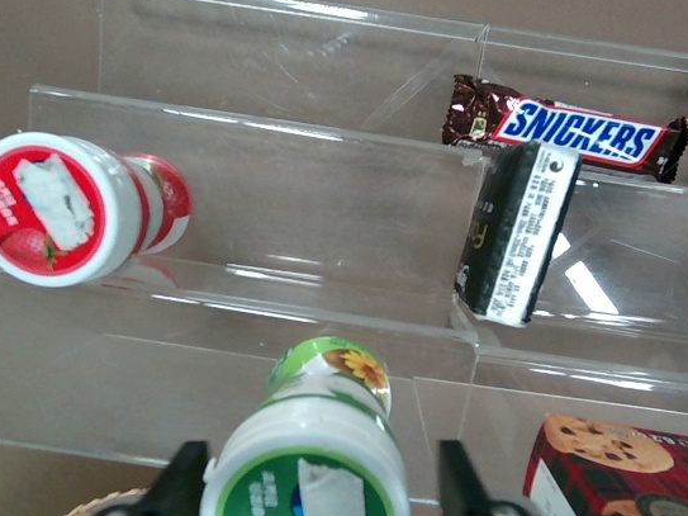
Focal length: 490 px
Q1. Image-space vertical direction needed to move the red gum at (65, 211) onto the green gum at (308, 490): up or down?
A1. down

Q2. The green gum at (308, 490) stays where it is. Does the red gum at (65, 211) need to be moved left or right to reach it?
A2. right

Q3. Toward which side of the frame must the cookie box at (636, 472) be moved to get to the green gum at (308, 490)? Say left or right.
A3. left

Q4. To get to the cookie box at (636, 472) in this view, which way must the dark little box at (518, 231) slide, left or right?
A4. right

